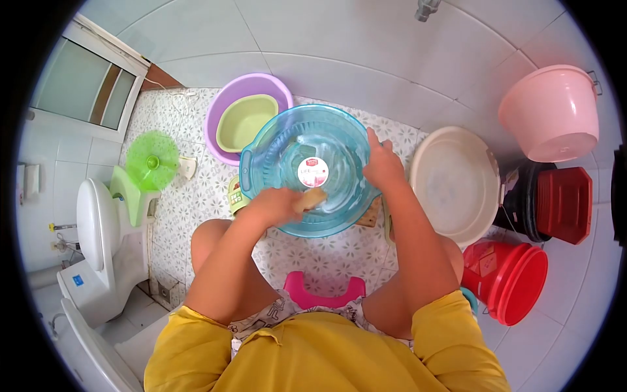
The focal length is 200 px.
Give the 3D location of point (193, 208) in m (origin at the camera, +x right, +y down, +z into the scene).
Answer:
(-0.632, 0.060, 0.827)

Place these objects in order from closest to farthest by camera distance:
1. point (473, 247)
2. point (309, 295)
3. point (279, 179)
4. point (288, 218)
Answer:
point (288, 218), point (279, 179), point (309, 295), point (473, 247)

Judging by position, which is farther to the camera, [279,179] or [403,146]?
[403,146]

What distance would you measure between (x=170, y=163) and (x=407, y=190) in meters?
0.923

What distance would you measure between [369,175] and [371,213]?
20.2 cm

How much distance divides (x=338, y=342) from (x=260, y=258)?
2.050ft

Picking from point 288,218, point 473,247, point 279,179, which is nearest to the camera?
point 288,218

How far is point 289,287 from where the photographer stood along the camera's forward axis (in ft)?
2.219

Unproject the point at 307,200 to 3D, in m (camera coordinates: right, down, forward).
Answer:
(-0.034, 0.009, 0.430)

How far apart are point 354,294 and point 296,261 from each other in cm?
27.3

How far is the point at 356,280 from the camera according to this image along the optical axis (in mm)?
753

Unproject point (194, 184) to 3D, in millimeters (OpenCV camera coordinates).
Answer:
(-619, -58, 821)

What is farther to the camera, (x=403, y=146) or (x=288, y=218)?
(x=403, y=146)

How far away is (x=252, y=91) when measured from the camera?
0.652 metres

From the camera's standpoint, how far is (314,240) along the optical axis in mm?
789

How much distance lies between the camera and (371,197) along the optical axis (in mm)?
414

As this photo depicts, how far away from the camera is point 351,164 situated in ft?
1.702

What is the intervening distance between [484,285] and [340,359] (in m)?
0.726

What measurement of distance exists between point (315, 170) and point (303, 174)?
0.109 ft

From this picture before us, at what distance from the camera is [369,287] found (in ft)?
2.584

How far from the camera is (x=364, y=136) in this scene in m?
0.411

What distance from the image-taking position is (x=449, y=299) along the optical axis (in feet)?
0.670

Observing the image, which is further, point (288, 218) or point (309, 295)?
point (309, 295)
